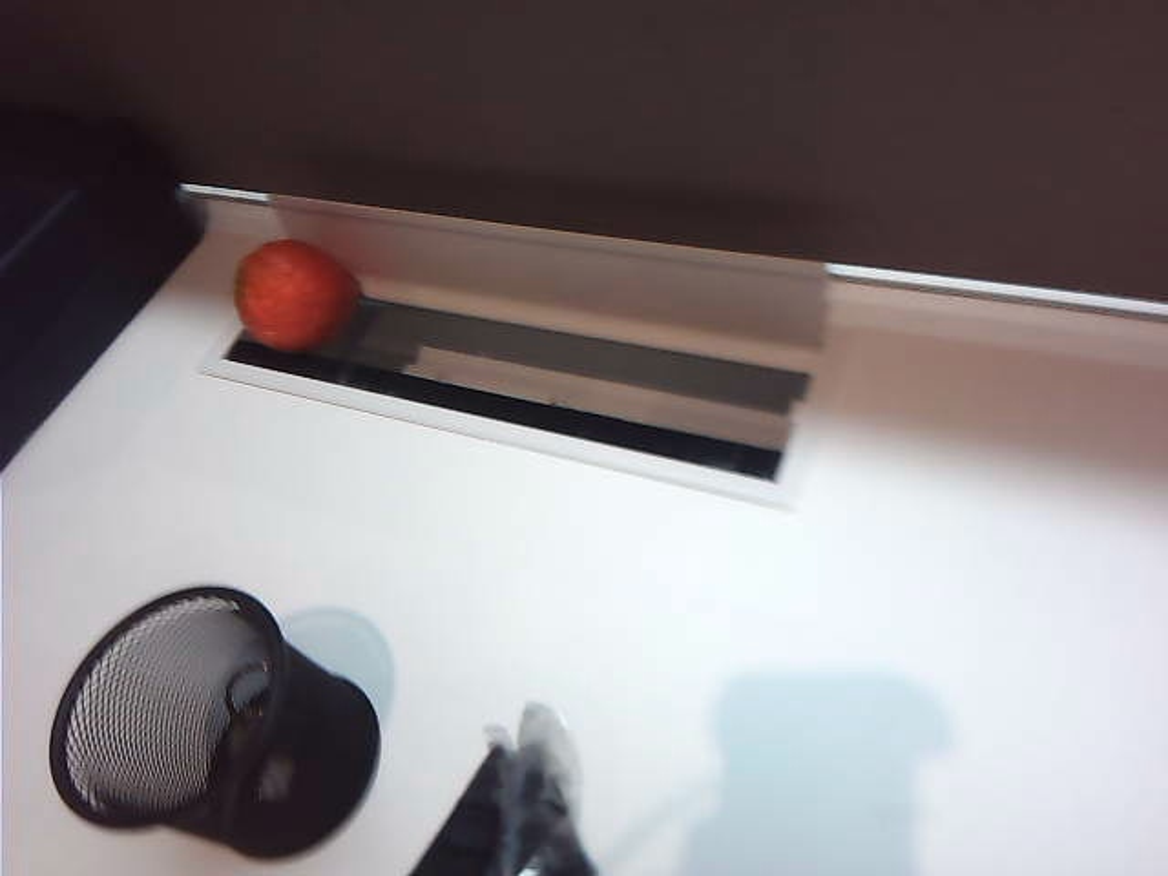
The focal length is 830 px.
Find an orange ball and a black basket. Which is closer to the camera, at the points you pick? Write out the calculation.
Orange ball: pixel (298, 296), depth ≈ 51.8 cm
Black basket: pixel (196, 725), depth ≈ 36.4 cm
Compare the depths: 36.4 < 51.8
Closer to the camera: black basket
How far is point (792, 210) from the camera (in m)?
0.438
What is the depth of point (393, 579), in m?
0.432
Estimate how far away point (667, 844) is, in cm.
33.5
